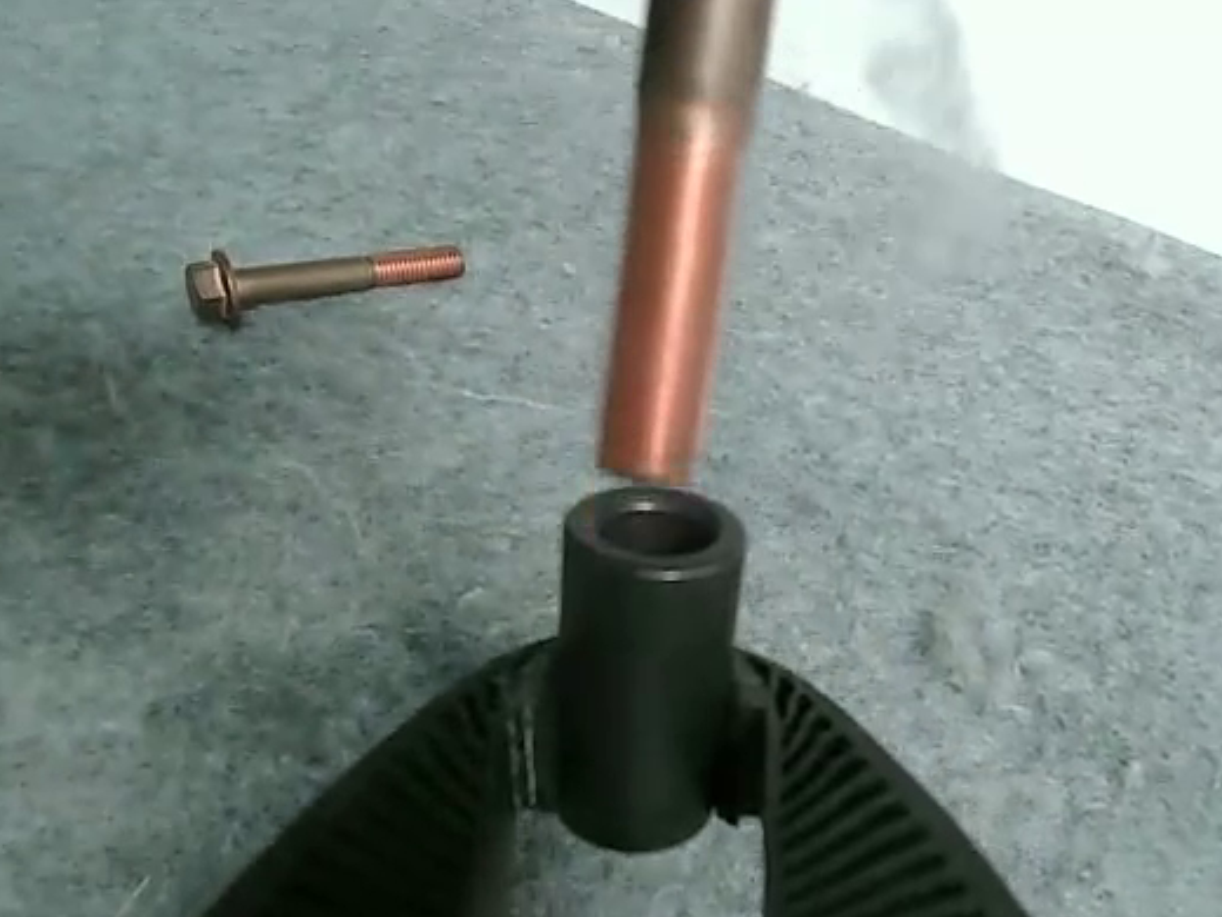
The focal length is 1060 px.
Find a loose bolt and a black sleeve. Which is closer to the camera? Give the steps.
Loose bolt: pixel (316, 273), depth: about 28.9 cm
Black sleeve: pixel (649, 607), depth: about 9.6 cm
Compare the depths: 9.6 < 28.9
Answer: black sleeve
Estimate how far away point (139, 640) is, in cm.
21.1
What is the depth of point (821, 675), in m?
0.234
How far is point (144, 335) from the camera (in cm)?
27.3
